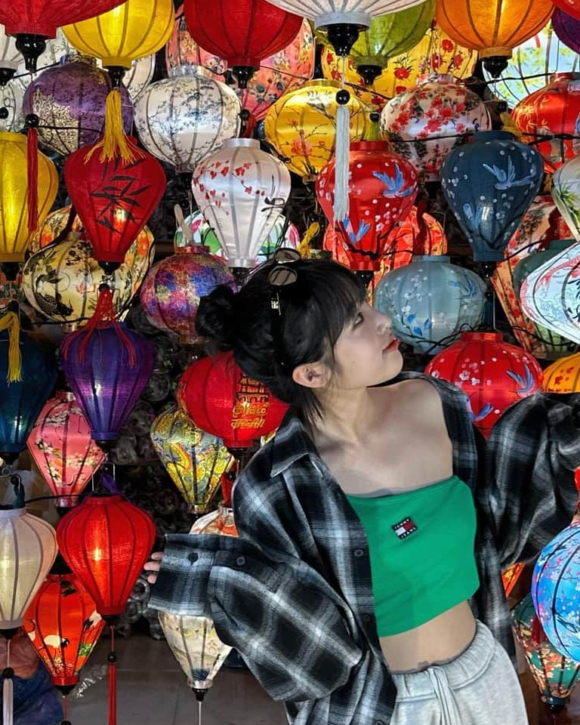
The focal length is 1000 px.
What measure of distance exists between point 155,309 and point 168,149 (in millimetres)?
408

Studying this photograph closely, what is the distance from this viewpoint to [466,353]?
81.6 inches

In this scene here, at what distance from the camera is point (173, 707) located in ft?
13.2

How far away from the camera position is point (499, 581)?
57.2 inches

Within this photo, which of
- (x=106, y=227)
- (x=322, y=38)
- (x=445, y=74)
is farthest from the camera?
(x=445, y=74)

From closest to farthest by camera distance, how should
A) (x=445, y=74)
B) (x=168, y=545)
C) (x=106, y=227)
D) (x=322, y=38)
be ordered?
(x=168, y=545), (x=322, y=38), (x=106, y=227), (x=445, y=74)

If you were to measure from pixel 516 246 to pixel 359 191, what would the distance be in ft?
1.83

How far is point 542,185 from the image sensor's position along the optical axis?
236 cm

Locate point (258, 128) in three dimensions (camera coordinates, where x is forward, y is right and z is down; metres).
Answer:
(3.56, -0.11, -0.84)

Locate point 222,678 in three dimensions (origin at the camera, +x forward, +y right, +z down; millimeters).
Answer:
(4354, -294, 1367)

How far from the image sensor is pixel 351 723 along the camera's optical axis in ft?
4.22

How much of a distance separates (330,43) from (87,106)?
1.30m

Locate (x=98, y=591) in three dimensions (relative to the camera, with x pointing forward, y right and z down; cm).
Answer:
(239, -46, 55)

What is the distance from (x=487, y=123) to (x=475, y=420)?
770 mm

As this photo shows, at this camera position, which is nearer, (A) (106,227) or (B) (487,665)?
(B) (487,665)

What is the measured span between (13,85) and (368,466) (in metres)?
1.87

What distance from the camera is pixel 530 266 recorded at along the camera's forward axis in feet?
7.46

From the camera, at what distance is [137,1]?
2104 mm

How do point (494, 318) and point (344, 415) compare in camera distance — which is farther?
point (494, 318)

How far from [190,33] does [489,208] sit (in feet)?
2.70

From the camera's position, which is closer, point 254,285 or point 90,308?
point 254,285

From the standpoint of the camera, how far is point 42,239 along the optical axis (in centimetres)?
262

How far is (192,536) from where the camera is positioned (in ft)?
4.15
